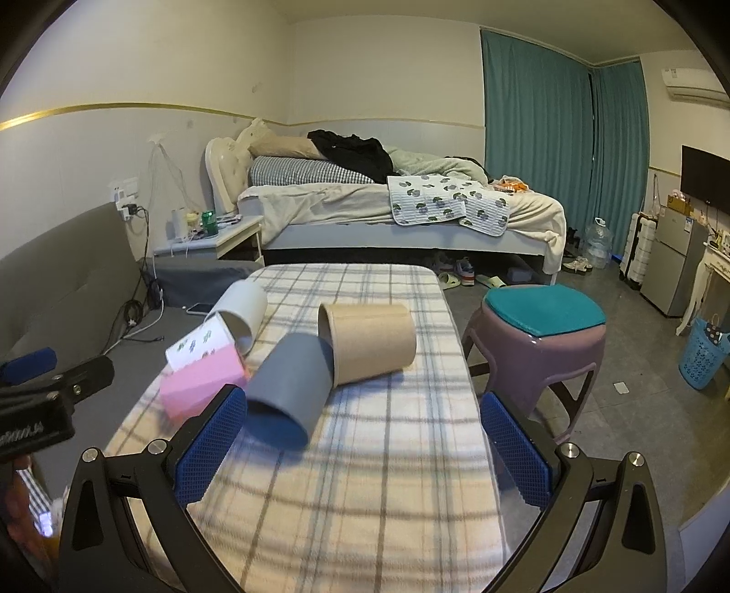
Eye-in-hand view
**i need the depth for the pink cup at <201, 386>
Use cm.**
22.1

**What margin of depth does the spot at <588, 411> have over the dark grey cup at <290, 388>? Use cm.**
53.7

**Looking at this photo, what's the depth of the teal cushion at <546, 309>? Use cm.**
50.0

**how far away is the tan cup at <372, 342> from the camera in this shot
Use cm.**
26.5

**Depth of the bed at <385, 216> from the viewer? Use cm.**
144.0

